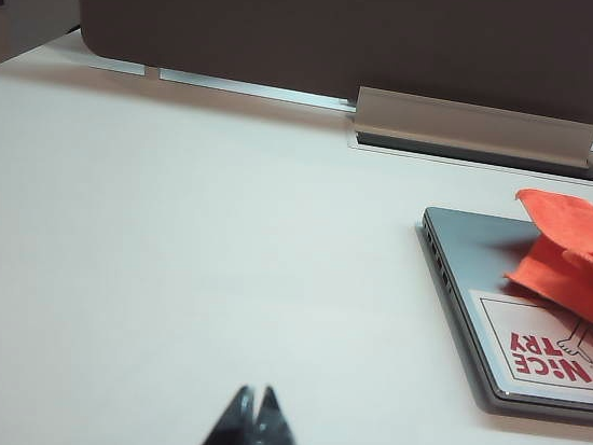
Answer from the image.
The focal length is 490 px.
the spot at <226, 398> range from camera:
11.2 inches
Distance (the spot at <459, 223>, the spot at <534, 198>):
2.7 inches
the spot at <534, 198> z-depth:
17.0 inches
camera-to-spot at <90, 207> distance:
17.1 inches
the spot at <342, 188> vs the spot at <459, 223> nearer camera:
the spot at <459, 223>
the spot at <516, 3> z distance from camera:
26.7 inches
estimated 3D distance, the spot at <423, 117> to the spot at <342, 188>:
10.9 inches
